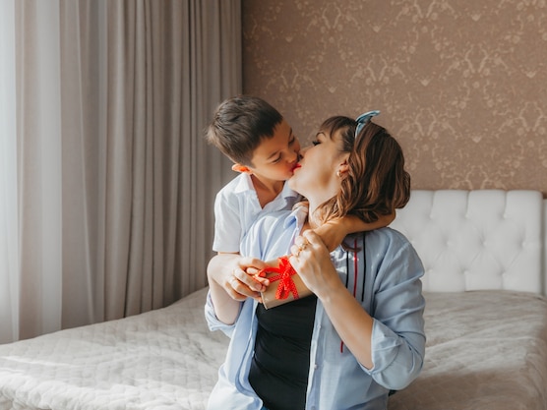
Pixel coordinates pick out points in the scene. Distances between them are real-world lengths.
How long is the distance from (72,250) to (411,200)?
1.72 metres

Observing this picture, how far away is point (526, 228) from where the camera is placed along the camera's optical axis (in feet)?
9.90

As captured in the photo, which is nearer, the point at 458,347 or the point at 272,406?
the point at 272,406

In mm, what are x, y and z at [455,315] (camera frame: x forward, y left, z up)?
(2667, -774, -470)

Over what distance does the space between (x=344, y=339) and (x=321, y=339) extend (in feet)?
0.25

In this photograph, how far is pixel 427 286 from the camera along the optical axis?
3.24 meters

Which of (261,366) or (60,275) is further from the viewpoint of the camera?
(60,275)

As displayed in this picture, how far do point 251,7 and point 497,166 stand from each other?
1.76 metres

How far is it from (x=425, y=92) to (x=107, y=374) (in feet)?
7.41

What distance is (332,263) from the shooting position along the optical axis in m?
1.29

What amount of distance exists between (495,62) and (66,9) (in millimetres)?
2085

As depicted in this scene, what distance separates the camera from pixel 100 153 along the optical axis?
287cm

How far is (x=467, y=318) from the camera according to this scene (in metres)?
2.60

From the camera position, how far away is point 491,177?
3.25 metres

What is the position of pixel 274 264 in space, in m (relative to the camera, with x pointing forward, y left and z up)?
(1.32, 0.00, -0.13)

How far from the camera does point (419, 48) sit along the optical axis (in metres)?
3.38

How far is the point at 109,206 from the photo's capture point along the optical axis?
2.92 m

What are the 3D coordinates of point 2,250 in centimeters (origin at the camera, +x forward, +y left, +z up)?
(247, 106, -18)

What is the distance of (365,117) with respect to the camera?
137 cm

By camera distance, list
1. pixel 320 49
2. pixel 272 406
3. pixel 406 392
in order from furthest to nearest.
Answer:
pixel 320 49 > pixel 406 392 > pixel 272 406

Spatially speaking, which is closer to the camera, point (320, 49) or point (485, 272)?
point (485, 272)

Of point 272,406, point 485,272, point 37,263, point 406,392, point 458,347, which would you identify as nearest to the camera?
point 272,406

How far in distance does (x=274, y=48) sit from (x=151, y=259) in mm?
1517
